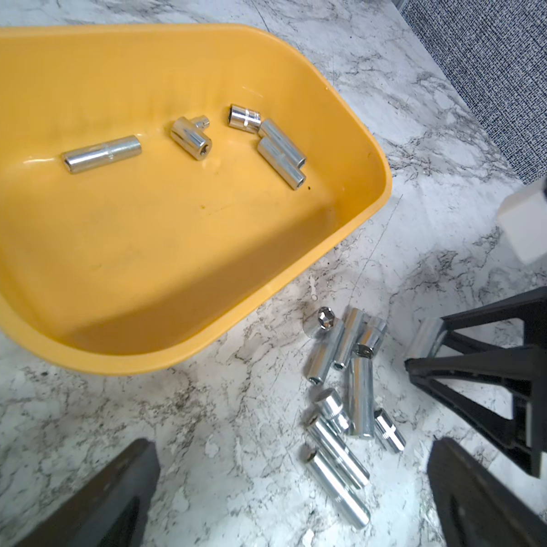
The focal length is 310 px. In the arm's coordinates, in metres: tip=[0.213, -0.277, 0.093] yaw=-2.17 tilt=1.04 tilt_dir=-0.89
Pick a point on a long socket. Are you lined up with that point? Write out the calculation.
Long socket: pixel (362, 397)
Where the gripper would land if lowered straight down: (220, 454)
Gap right in the image ≈ 0.085 m
Gap up in the image ≈ 0.029 m
Image right, in the arm's axes = (cos(yaw), sin(yaw)) = (cos(-2.17), sin(-2.17)) = (-0.564, -0.826)
Image up, in the arm's axes = (-sin(yaw), cos(yaw)) = (0.826, -0.564)
Move = gap right * image right + gap up * image up = 0.085 * (-0.564, -0.826) + 0.029 * (0.826, -0.564) = (-0.024, -0.087) m
Target = tip + move = (0.213, -0.277) + (-0.024, -0.087) = (0.189, -0.364) m
Length of the move = sqrt((-0.024)^2 + (-0.087)^2) = 0.090 m
Lined up (within 0.02 m)? 0.090 >= 0.02, so no
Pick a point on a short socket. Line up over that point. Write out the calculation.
Short socket: pixel (392, 439)
Where the gripper would land if lowered straight down: (220, 454)
Gap right in the image ≈ 0.112 m
Gap up in the image ≈ 0.008 m
Image right, in the arm's axes = (cos(yaw), sin(yaw)) = (cos(-2.17), sin(-2.17)) = (-0.564, -0.826)
Image up, in the arm's axes = (-sin(yaw), cos(yaw)) = (0.826, -0.564)
Move = gap right * image right + gap up * image up = 0.112 * (-0.564, -0.826) + 0.008 * (0.826, -0.564) = (-0.057, -0.097) m
Target = tip + move = (0.213, -0.277) + (-0.057, -0.097) = (0.156, -0.374) m
Length of the move = sqrt((-0.057)^2 + (-0.097)^2) = 0.113 m
Lined up to begin with (within 0.02 m)? 0.113 >= 0.02, so no
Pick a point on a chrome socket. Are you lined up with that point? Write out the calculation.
Chrome socket: pixel (100, 154)
Where the gripper would land if lowered straight down: (220, 454)
Gap right in the image ≈ -0.093 m
Gap up in the image ≈ 0.150 m
Image right, in the arm's axes = (cos(yaw), sin(yaw)) = (cos(-2.17), sin(-2.17)) = (-0.564, -0.826)
Image up, in the arm's axes = (-sin(yaw), cos(yaw)) = (0.826, -0.564)
Move = gap right * image right + gap up * image up = -0.093 * (-0.564, -0.826) + 0.150 * (0.826, -0.564) = (0.176, -0.008) m
Target = tip + move = (0.213, -0.277) + (0.176, -0.008) = (0.389, -0.285) m
Length of the move = sqrt(0.176^2 + (-0.008)^2) = 0.176 m
Lined up (within 0.02 m)? 0.176 >= 0.02, so no
